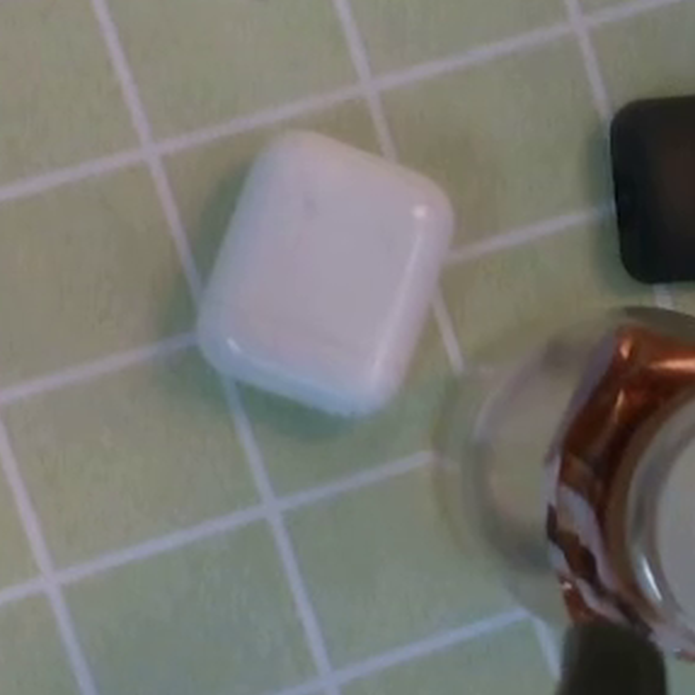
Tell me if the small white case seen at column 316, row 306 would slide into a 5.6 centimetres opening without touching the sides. Yep.
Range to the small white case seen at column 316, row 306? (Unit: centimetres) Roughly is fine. Roughly 29 centimetres.
